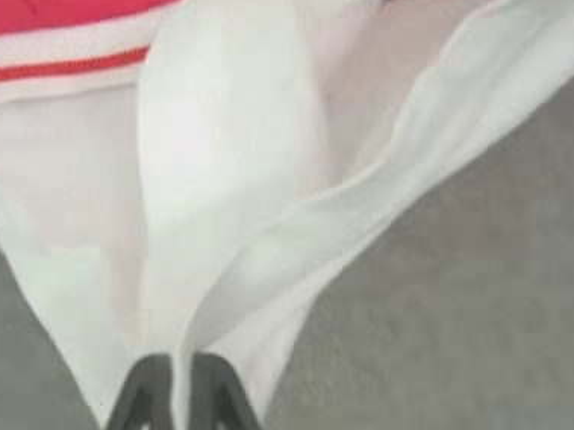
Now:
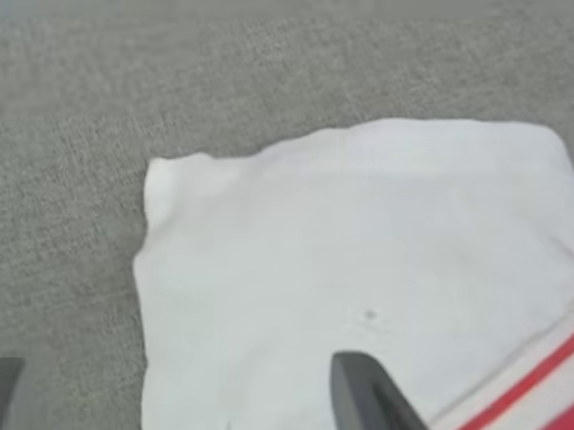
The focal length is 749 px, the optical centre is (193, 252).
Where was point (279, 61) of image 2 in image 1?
out of view
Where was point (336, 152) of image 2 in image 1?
out of view
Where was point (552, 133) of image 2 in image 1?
out of view
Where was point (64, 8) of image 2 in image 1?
out of view
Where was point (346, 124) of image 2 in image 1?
out of view
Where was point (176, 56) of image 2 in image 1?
out of view
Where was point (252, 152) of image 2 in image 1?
out of view
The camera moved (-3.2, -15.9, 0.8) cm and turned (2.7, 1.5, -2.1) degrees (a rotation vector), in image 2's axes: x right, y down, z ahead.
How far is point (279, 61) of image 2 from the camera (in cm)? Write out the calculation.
In image 1: out of view, so can't triangulate
Depth ≈ 26.4 cm
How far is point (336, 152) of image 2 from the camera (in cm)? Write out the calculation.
In image 1: out of view, so can't triangulate
Depth ≈ 24.2 cm
